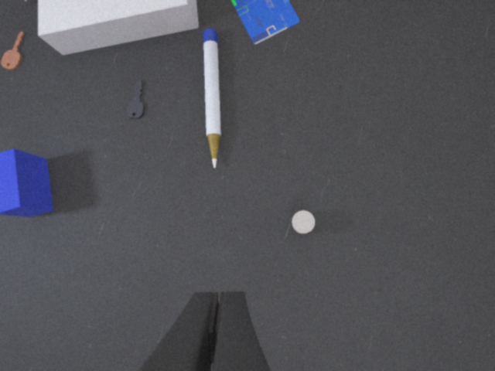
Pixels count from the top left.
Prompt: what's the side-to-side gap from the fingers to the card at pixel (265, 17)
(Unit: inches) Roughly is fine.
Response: Roughly 1 in right for the card at pixel (265, 17).

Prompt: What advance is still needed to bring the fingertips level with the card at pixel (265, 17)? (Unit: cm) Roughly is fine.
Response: 30 cm from the fingertips.

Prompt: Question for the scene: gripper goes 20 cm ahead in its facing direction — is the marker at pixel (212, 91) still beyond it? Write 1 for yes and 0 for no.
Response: 1

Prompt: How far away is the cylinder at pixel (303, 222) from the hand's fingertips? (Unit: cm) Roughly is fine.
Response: That's about 20 cm.

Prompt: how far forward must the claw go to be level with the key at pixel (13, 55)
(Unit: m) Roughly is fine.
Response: I'd say 0.33 m.

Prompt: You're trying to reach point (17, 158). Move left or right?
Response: Left, that's it.

